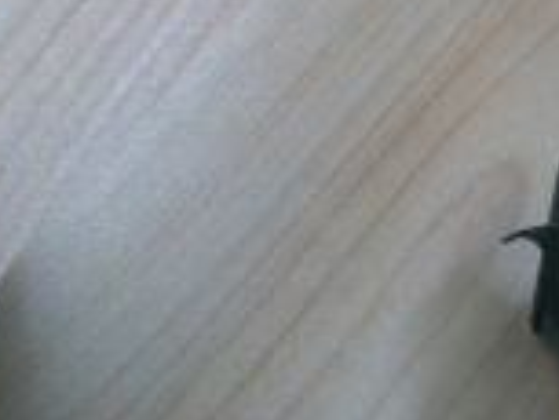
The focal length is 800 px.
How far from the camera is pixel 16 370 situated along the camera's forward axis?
0.097m

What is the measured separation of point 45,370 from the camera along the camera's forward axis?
0.098 m

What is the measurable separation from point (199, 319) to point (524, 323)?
4.2 centimetres

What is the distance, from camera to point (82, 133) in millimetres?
113

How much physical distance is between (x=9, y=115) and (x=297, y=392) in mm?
57

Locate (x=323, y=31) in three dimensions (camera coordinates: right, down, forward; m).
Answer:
(0.006, -0.028, 0.125)

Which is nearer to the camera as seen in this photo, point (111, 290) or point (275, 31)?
point (111, 290)

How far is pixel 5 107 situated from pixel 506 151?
7.3 cm

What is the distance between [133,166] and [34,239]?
17mm

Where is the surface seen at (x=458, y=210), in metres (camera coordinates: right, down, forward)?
(0.024, 0.000, 0.113)

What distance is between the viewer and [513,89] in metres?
0.123

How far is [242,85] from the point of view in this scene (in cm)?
11.9

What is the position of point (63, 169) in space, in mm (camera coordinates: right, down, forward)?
(-31, -6, 110)

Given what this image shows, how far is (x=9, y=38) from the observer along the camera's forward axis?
0.120m

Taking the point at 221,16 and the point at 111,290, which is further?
the point at 221,16

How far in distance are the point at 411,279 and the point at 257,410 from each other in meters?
0.027

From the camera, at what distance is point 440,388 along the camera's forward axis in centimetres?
10.2

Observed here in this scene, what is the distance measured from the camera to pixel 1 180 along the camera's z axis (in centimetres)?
10.9

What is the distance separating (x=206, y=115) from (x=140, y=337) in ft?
0.114

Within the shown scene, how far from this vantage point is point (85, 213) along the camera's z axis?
108 mm
